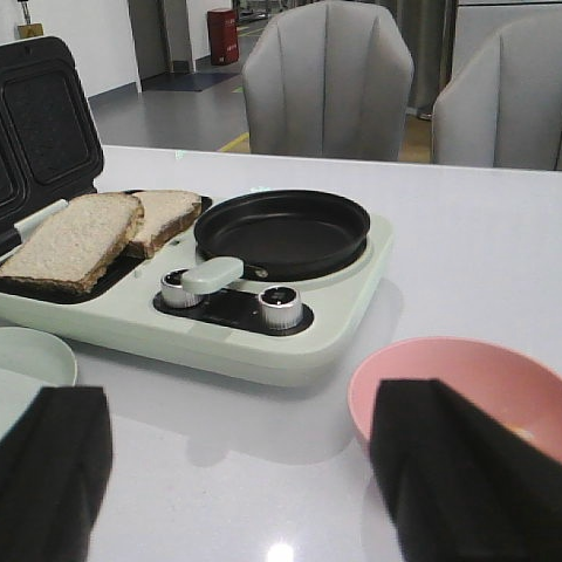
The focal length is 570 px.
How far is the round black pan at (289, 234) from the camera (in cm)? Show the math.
Real size ≈ 15.7 cm
Edges: (194, 235), (365, 235)
Size in the image = 365 − 194 = 171 px
Depth = focal length × real size ÷ size in the image = 570 × 15.7 ÷ 171 = 52.3 cm
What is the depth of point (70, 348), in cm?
52.1
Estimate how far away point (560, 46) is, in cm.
115.4
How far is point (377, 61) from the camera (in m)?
1.64
